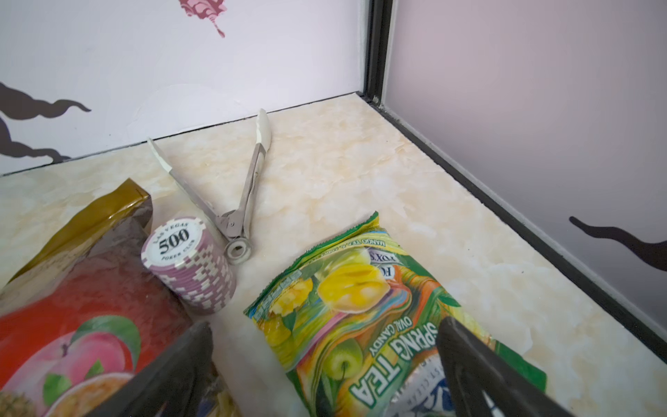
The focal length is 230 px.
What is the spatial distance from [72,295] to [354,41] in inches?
19.51

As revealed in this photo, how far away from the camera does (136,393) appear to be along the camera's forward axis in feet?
0.200

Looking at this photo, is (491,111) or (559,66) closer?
(559,66)

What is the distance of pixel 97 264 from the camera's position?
15.3 centimetres

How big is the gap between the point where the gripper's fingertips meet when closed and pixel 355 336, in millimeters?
43

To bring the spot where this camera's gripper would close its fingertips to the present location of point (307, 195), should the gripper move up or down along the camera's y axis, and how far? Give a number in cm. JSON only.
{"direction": "up", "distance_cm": 5.2}

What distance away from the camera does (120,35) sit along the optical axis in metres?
0.330

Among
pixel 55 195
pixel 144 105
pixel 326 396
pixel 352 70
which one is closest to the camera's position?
pixel 326 396

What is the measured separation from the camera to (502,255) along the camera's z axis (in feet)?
0.671

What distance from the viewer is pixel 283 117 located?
399mm

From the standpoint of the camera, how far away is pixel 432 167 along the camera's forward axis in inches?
11.31

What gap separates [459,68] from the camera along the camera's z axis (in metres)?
0.310

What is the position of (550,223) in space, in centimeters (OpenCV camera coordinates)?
(25.0, 2.8, 25.8)

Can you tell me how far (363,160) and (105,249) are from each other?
10.26 inches

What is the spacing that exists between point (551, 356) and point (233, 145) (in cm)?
38.5

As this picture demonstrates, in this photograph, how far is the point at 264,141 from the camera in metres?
0.319

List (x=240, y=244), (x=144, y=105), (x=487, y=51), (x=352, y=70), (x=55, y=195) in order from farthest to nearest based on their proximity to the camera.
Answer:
(x=352, y=70) > (x=144, y=105) > (x=55, y=195) > (x=487, y=51) > (x=240, y=244)

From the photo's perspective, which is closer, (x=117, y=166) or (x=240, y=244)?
(x=240, y=244)

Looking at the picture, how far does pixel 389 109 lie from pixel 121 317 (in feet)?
1.598

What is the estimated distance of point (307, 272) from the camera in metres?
0.167

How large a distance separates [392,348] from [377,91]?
1.507ft

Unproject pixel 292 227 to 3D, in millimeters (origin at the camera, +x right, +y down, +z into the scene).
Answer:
(-32, 29, 239)

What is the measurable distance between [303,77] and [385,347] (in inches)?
17.29

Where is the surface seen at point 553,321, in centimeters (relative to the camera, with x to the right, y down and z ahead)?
(16.5, 8.4, 16.8)

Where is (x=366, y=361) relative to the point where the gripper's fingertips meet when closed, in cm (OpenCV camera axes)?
(2.2, 2.6, 2.2)

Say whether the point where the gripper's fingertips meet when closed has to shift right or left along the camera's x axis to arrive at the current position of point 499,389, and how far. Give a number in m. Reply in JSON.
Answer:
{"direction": "right", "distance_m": 0.048}
